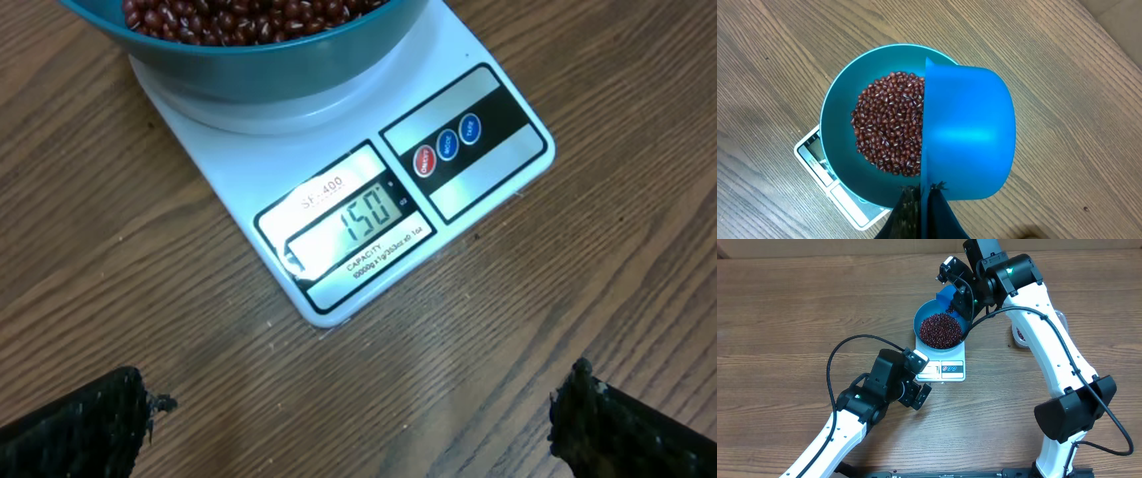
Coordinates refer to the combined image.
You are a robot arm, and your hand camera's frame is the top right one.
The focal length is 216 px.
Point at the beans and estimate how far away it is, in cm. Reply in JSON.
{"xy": [889, 123], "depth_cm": 25.6}
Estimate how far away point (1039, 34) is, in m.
0.330
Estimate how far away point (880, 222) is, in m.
0.309
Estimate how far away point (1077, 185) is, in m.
0.321
